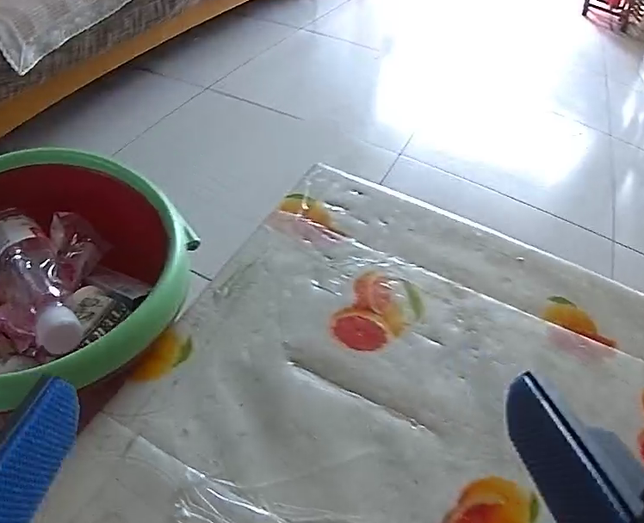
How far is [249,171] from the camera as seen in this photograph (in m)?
1.197

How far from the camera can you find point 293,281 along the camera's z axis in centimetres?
39.2

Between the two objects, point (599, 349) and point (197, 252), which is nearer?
point (599, 349)

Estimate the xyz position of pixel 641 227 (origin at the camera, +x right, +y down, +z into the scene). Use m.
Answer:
(0.860, -0.078, 1.234)

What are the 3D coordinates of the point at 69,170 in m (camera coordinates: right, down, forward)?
(-0.220, -0.077, 0.421)

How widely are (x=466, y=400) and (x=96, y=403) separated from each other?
0.783 ft

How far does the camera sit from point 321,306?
379 mm

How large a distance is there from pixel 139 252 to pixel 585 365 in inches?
14.87

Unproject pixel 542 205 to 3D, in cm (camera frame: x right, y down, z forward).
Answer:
(55.5, -13.5, 124.4)

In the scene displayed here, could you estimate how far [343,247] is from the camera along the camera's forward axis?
16.72 inches

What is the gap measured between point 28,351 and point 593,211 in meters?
1.318

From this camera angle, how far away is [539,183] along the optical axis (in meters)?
1.305

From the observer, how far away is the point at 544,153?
4.655 ft

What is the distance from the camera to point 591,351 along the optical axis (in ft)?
1.226

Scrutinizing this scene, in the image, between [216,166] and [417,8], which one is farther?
[417,8]

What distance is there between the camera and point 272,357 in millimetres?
345

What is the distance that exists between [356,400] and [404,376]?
3.9 cm

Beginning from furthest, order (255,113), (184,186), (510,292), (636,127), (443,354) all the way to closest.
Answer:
(636,127)
(255,113)
(184,186)
(510,292)
(443,354)

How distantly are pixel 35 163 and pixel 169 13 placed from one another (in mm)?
1055

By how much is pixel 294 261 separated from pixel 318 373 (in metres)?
0.100

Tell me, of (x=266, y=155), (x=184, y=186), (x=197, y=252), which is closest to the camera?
(x=197, y=252)

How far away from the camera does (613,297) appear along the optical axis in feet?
1.370

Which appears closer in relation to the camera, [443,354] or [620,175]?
[443,354]
